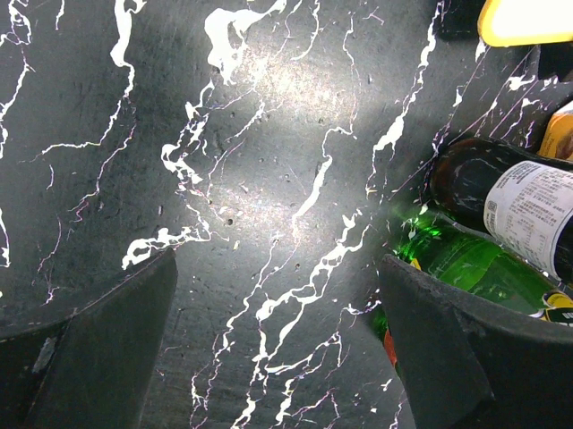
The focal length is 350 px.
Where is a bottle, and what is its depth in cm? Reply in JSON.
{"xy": [508, 192], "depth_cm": 19.4}
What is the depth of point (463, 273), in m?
0.224
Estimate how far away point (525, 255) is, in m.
0.189
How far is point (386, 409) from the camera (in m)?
0.355
